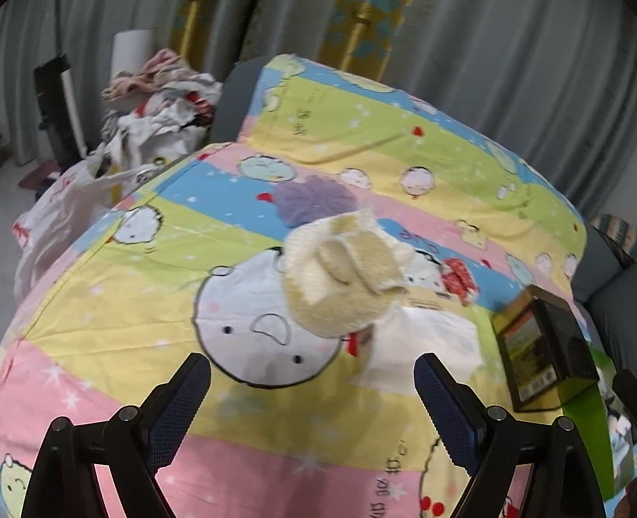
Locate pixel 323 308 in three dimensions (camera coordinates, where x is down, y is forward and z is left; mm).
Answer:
(40, 224, -4)

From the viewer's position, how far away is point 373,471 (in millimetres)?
167

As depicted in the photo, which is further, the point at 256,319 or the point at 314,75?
the point at 314,75

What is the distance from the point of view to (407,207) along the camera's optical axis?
1.637 ft

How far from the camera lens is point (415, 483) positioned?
16.2cm

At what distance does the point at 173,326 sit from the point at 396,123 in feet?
1.72

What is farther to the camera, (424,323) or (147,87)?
(147,87)

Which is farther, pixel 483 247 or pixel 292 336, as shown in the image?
pixel 483 247

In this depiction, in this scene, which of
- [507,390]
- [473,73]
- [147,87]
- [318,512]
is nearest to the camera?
[318,512]

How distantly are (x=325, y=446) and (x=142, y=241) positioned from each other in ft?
0.89

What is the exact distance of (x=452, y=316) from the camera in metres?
0.24

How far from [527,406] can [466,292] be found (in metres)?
0.17

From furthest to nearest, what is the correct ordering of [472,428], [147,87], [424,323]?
[147,87] → [424,323] → [472,428]

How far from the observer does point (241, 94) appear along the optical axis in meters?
0.48

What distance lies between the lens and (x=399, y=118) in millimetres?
498

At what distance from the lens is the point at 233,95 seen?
19.31 inches

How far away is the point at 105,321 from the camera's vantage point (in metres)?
0.18

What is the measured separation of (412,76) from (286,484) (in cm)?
103.9

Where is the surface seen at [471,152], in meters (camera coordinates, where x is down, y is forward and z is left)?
(-0.242, 0.516, -0.339)

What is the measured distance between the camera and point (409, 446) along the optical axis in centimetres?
18.9

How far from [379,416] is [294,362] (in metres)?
0.09

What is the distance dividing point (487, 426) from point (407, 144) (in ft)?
1.80

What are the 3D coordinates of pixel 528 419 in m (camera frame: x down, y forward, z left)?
(0.194, 0.229, -0.268)
